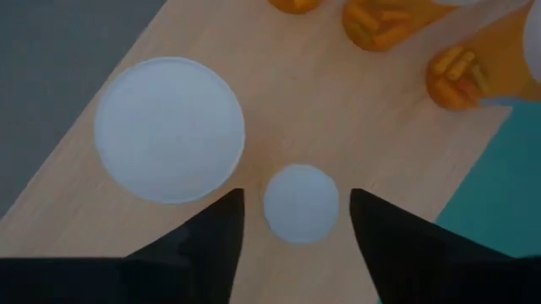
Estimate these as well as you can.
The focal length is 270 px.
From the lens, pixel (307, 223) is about 3.5 in away.
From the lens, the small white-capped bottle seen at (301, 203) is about 3.5 in away.
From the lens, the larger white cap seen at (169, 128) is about 3.0 in away.
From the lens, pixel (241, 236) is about 3.9 in away.
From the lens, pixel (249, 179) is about 5.7 in away.
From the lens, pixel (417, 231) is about 2.7 in away.
